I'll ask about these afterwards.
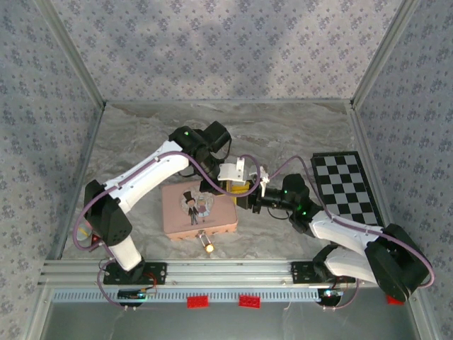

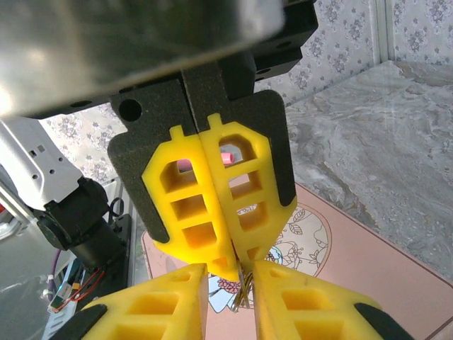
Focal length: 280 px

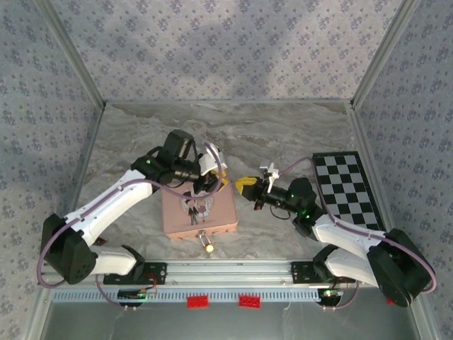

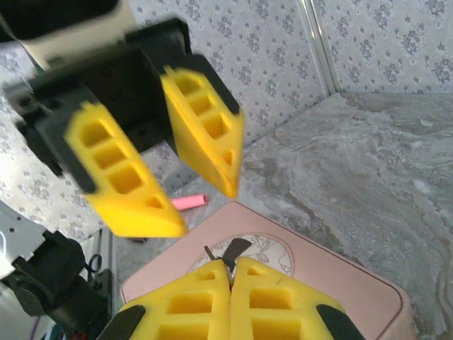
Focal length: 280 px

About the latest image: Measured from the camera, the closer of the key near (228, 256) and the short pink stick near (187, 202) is the key.
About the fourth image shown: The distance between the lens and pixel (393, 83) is sixty-six centimetres.
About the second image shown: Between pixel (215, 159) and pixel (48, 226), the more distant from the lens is pixel (48, 226).
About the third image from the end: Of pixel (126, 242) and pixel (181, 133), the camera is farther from pixel (126, 242).
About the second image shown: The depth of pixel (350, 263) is twenty centimetres.
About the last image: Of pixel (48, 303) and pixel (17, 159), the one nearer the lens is pixel (48, 303).
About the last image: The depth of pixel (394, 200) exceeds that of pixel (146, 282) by six centimetres.
